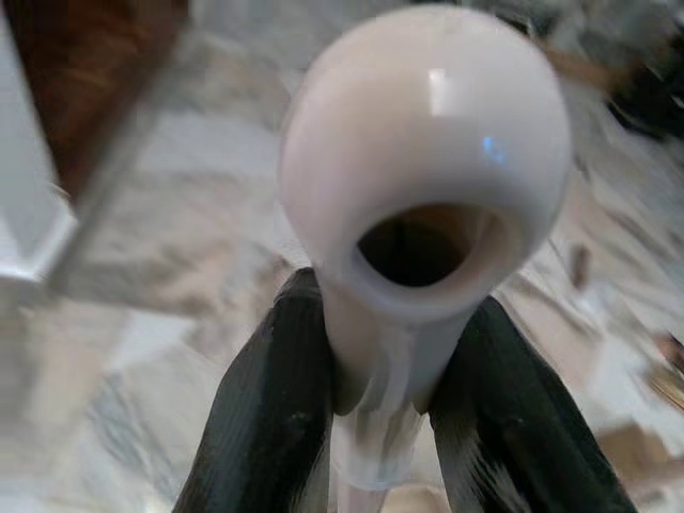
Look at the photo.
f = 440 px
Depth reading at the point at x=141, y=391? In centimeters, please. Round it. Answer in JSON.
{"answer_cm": 79}
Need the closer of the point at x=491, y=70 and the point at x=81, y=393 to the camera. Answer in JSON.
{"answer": "point at x=491, y=70"}
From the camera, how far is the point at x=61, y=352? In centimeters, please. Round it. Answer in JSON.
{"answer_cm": 80}
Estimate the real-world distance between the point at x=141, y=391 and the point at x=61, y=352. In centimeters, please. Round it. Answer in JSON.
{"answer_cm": 17}
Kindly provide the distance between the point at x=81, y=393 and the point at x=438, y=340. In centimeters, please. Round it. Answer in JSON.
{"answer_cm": 89}
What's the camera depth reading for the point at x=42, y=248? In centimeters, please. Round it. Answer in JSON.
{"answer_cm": 78}
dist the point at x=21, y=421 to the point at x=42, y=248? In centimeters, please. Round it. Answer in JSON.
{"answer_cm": 30}
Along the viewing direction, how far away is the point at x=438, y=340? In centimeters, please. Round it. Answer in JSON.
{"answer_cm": 6}
